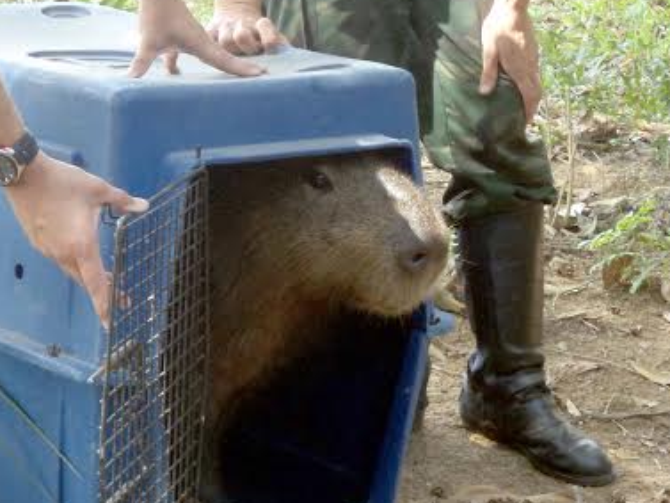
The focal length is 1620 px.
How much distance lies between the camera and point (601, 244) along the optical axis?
16.7ft

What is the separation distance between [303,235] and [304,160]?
0.54ft

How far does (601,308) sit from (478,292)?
110 centimetres

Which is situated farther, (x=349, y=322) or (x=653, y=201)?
(x=653, y=201)

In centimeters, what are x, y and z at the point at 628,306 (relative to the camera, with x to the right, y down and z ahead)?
(90, 17, 495)

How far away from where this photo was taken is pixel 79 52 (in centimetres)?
332

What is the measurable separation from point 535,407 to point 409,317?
24.0 inches

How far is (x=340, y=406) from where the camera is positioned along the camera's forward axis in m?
3.67

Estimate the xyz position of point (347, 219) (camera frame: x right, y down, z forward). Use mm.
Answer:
(27, -69, 3477)

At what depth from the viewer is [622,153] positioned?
6.23 metres

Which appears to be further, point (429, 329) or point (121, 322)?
point (429, 329)

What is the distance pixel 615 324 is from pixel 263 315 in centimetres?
166

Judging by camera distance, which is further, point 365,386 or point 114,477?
point 365,386

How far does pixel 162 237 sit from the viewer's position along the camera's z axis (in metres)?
2.93

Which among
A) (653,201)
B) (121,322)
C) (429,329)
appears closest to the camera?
(121,322)

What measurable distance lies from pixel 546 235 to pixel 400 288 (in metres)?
2.10

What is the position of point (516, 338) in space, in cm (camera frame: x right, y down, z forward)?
(45, 21, 397)

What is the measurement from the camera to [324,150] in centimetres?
304

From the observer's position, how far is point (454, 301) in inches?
196

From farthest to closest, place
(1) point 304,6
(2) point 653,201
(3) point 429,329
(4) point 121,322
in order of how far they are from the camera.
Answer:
(2) point 653,201 → (1) point 304,6 → (3) point 429,329 → (4) point 121,322

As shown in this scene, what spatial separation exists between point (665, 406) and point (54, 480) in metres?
1.90

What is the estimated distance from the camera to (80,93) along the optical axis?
2919 mm

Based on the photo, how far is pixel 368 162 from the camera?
3505mm
